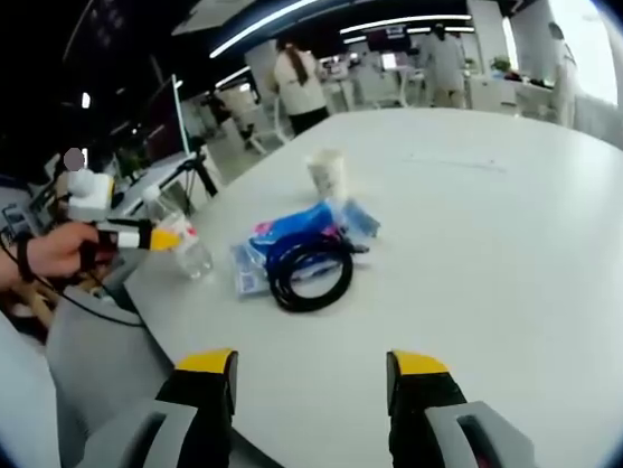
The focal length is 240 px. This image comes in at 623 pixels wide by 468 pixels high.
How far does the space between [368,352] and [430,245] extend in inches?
6.32

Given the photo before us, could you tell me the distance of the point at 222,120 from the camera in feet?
13.251

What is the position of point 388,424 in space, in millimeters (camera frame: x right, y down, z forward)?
(65, 156, 140)

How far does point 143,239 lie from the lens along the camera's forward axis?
268 mm

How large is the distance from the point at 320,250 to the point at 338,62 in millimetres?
3734

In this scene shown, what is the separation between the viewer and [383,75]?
282.3cm

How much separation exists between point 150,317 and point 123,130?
476.0 centimetres

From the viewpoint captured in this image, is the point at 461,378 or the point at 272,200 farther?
the point at 272,200

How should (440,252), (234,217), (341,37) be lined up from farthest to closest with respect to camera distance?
(341,37) > (234,217) > (440,252)

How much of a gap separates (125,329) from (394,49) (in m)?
3.646

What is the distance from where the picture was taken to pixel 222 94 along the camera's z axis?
3.863m

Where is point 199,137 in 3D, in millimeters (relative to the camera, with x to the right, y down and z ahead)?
(-2223, -1955, 4080)

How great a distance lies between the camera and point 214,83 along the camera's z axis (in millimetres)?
3942

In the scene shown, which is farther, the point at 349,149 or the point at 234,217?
the point at 349,149

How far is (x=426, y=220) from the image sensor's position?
320 mm

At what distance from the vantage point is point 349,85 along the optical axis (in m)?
3.165

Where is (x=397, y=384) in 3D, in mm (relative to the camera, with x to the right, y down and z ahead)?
(35, 60, 76)

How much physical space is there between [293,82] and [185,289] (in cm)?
198.7

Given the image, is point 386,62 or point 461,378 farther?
point 386,62

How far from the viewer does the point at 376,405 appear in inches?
6.22

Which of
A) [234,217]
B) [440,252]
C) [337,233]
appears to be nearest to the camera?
[440,252]

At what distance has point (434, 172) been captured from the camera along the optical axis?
416 millimetres

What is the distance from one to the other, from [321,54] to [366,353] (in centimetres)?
407.0
